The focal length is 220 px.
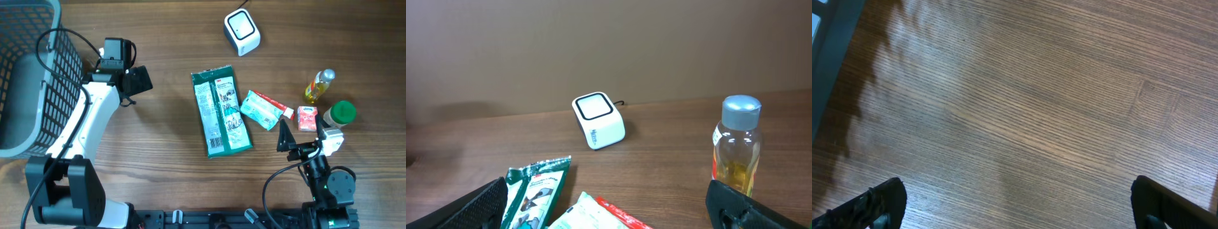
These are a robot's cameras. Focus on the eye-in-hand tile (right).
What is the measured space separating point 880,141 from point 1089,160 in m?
0.200

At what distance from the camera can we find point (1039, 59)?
0.205m

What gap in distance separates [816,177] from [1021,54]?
0.230m

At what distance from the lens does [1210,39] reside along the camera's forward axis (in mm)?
200

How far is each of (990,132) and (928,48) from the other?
99 millimetres

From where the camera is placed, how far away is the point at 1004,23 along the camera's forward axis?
0.674ft

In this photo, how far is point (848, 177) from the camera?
8.31 inches

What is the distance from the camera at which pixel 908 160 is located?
0.209 m

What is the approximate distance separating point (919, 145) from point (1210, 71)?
286 millimetres

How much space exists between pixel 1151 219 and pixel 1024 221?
0.149 m

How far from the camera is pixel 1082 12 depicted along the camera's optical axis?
0.667 ft

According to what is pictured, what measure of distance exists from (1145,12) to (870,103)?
27.6 centimetres

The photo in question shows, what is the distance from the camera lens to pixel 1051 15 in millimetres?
204

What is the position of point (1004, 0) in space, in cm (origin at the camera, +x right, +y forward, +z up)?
(-1.0, 20.5, 10.8)

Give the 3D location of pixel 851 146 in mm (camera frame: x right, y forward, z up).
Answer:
(-158, 210, -31)

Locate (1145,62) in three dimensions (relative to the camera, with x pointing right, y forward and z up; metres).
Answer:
(0.124, 0.202, 0.050)

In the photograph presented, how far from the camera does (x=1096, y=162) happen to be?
0.673ft

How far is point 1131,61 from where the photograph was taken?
0.665 feet
